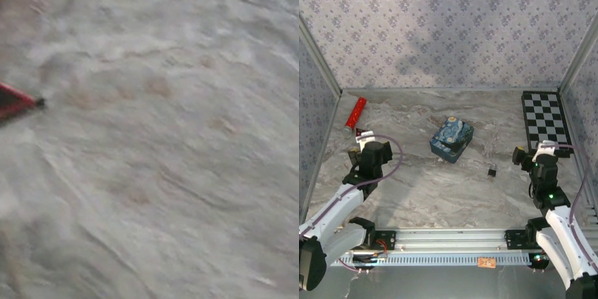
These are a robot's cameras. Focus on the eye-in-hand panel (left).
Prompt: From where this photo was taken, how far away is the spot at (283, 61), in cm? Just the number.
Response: 35.0

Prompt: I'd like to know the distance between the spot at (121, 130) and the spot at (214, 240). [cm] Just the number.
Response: 7.5

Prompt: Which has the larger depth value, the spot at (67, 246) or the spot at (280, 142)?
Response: spot at (280, 142)

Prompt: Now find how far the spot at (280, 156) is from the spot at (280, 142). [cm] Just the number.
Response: 0.8

